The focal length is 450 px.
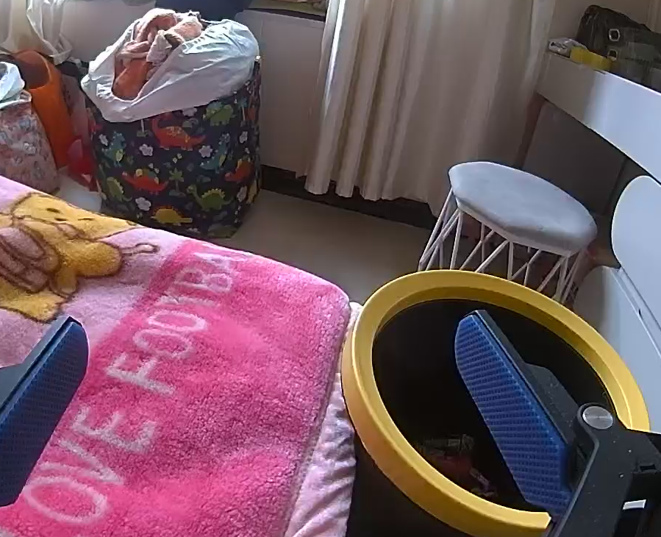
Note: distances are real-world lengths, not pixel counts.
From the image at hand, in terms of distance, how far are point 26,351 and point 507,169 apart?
1.020m

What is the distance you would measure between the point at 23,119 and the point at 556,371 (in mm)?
1487

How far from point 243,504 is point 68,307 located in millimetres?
207

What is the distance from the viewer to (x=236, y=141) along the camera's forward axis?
3.910 ft

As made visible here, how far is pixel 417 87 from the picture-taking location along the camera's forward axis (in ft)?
4.181

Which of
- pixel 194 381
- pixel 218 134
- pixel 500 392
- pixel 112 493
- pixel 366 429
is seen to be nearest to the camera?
pixel 500 392

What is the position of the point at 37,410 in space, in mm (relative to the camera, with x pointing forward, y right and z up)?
(76, -58, -32)

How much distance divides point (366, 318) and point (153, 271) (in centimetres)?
18.6

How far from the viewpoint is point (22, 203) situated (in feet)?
1.269

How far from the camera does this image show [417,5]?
112.9cm

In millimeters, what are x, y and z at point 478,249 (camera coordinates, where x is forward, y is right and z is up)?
(1210, 410, 42)

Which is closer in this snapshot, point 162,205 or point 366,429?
point 366,429

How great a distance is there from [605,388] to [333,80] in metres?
1.122

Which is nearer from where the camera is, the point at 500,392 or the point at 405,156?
the point at 500,392

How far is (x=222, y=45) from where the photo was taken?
3.447 ft

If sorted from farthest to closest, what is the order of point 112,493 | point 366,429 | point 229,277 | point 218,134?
point 218,134
point 229,277
point 366,429
point 112,493

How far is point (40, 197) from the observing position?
41.8cm

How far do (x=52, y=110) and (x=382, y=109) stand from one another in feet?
3.725

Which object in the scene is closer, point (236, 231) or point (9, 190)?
point (9, 190)

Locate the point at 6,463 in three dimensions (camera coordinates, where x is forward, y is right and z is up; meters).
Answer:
(0.062, -0.057, -0.039)

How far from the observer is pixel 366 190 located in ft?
4.733

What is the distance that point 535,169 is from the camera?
1.404 metres

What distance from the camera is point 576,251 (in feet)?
2.628
